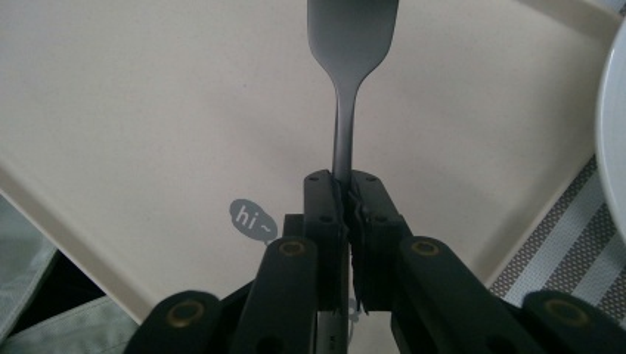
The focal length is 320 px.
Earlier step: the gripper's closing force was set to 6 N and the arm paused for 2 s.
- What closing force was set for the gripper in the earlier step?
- The closing force was set to 6 N.
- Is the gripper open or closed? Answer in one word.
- Closed
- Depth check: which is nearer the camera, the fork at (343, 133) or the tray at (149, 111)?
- The fork
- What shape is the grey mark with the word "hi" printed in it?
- It is an oval speech bubble.
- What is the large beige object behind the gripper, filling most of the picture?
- It is a tray.
